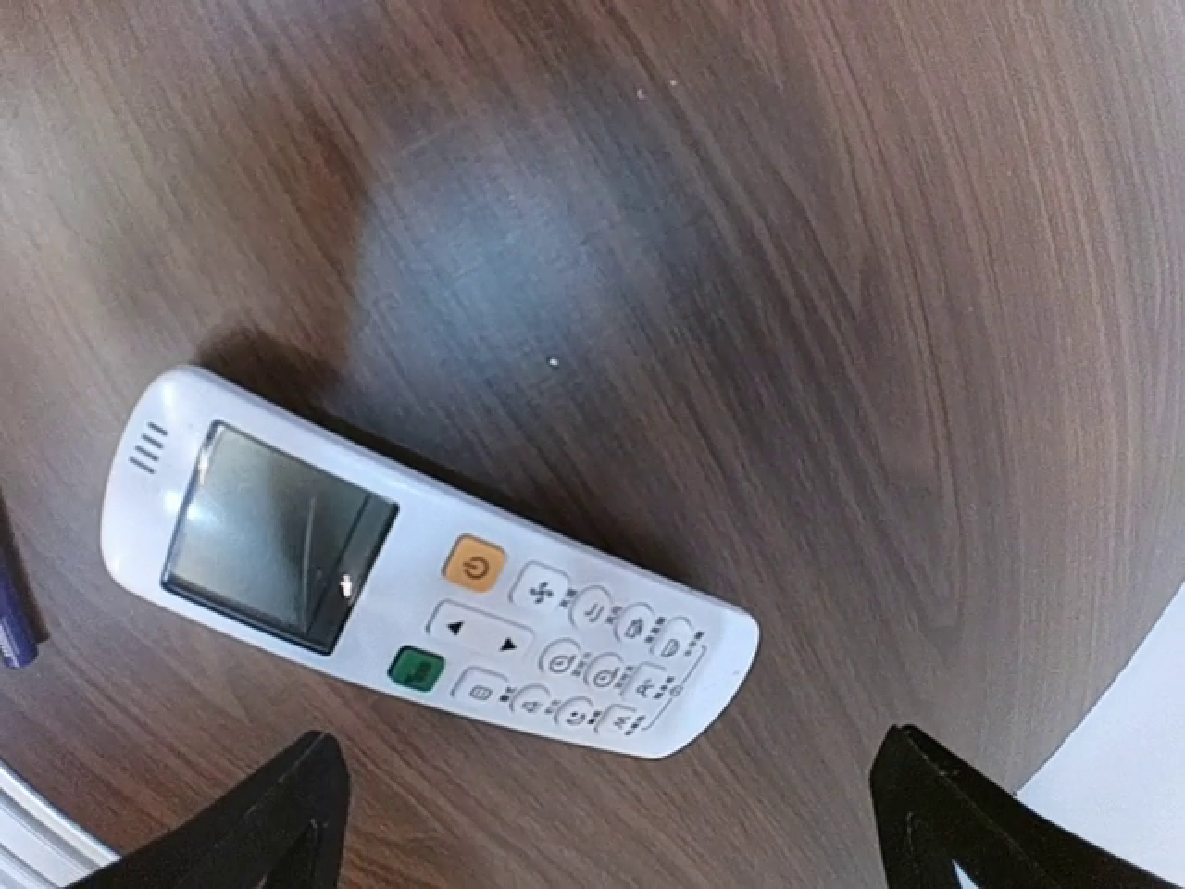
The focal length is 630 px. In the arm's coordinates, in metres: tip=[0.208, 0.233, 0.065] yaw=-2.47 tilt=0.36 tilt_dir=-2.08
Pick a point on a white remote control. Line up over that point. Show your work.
White remote control: pixel (252, 523)
Spot straight below the gripper: (555, 664)
Offset right in the image ~ -0.054 m
Offset up in the image ~ 0.039 m
Image right, in the arm's axes = (cos(yaw), sin(yaw)) = (cos(-2.47), sin(-2.47)) = (-0.783, -0.622)
Image up, in the arm's axes = (-sin(yaw), cos(yaw)) = (0.622, -0.783)
Move = offset right * image right + offset up * image up = -0.054 * (-0.783, -0.622) + 0.039 * (0.622, -0.783) = (0.067, 0.003) m
New position = tip + move = (0.208, 0.233) + (0.067, 0.003) = (0.275, 0.236) m
Distance to move = sqrt(0.067**2 + 0.003**2) = 0.067 m
Lined up before the move (within 0.02 m)? 0.067 >= 0.02, so no
